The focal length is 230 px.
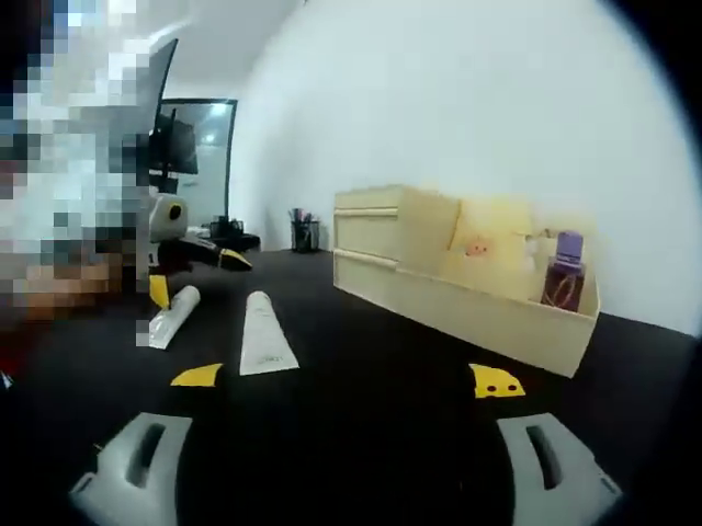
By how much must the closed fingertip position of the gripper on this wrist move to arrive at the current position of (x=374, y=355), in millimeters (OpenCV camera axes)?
(10, 22, 52)

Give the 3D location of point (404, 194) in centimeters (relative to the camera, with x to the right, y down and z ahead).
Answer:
(6.2, -7.5, 24.5)

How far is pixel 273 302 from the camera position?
0.29 m

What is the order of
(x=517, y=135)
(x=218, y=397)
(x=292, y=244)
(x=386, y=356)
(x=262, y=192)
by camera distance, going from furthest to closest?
(x=262, y=192) > (x=292, y=244) > (x=517, y=135) > (x=386, y=356) > (x=218, y=397)

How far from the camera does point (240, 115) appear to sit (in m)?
1.75

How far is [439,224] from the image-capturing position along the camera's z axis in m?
0.29

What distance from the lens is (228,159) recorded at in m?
2.08

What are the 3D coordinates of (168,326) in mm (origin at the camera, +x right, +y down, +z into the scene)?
(-187, 66, 181)

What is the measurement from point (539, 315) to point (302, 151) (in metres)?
0.91

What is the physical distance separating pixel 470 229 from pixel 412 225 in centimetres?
10.2

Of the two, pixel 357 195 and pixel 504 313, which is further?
pixel 357 195

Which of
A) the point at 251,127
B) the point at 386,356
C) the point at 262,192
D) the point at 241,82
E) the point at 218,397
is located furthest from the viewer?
the point at 241,82

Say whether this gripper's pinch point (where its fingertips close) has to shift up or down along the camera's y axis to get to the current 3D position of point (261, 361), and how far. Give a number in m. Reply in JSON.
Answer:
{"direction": "down", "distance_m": 0.021}

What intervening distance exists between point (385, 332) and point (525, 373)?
0.14m

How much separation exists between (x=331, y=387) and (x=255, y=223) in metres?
1.44

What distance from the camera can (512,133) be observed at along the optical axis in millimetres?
268

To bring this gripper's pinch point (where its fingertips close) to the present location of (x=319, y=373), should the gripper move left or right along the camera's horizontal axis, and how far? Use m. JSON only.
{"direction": "left", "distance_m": 0.032}

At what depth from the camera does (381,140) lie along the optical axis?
1.676ft

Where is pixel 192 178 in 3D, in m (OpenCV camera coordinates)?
(-1.644, -0.889, 1.930)

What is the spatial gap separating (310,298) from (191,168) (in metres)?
1.27

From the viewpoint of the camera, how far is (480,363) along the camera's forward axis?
155 millimetres

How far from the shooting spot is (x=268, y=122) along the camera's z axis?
1.13m

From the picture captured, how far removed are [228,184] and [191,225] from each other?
0.59 metres

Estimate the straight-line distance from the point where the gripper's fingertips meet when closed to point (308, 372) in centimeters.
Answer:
5.5

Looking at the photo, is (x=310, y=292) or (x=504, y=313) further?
(x=310, y=292)

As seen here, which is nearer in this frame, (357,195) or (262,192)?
(357,195)

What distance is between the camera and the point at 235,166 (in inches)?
72.61
